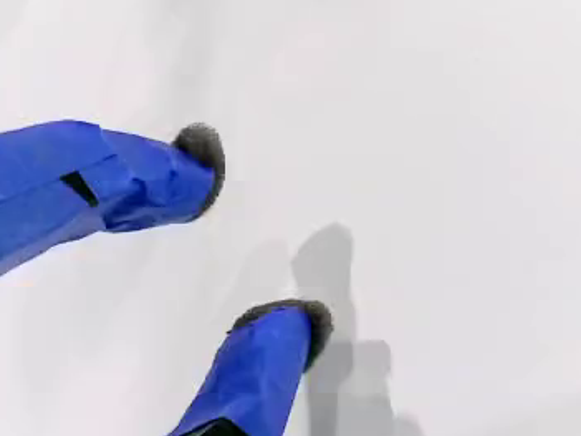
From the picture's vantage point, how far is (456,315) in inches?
5.91

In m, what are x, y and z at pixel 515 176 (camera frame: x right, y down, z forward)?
(0.045, -0.008, 0.145)

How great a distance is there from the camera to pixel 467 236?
0.494ft

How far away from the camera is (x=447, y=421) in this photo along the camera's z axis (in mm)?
149

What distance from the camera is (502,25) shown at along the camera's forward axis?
0.501ft

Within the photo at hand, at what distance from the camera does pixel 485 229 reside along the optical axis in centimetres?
14.8

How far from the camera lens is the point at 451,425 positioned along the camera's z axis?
0.485 feet

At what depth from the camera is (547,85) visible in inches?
5.64

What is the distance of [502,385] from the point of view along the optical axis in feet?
0.463

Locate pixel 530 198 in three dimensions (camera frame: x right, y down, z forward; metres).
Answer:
(0.047, -0.004, 0.142)

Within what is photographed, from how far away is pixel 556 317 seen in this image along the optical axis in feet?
0.444

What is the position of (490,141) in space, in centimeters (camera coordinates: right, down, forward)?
(4.1, -1.6, 15.0)
